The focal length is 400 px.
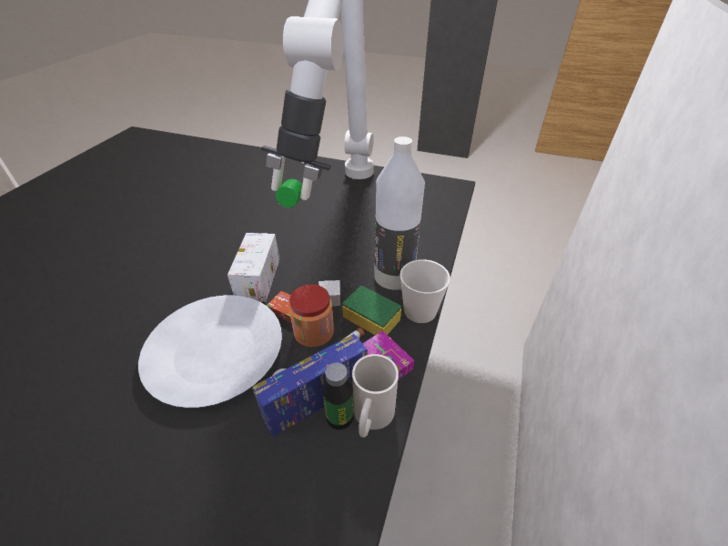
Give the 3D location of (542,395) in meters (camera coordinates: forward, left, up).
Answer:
(1.121, -0.497, -0.340)

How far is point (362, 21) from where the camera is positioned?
910mm

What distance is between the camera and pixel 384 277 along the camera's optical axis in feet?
2.77

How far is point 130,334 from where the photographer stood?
2.526 feet

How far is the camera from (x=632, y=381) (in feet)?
2.01

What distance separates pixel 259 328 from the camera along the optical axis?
769mm

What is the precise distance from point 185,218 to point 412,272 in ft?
2.08

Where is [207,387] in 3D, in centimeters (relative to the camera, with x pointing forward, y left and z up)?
(67.8, 26.4, -19.2)

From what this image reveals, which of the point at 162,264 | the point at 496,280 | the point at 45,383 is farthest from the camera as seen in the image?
the point at 496,280

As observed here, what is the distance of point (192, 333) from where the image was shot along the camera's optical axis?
76.6 centimetres

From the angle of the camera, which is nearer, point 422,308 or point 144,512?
point 144,512

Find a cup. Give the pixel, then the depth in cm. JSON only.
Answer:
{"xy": [423, 281], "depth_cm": 80.7}

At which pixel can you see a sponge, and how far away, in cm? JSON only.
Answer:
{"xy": [371, 311], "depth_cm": 75.8}

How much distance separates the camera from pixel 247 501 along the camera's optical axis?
55.4 centimetres

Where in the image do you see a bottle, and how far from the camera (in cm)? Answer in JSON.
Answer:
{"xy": [397, 215], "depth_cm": 73.0}

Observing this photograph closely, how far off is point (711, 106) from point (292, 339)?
74.6cm

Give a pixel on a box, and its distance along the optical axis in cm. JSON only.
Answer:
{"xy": [303, 385], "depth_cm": 58.7}

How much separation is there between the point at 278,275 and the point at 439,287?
0.35 metres

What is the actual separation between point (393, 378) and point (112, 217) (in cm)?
89.0

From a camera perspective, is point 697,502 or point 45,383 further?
point 45,383

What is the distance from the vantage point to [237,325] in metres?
0.78
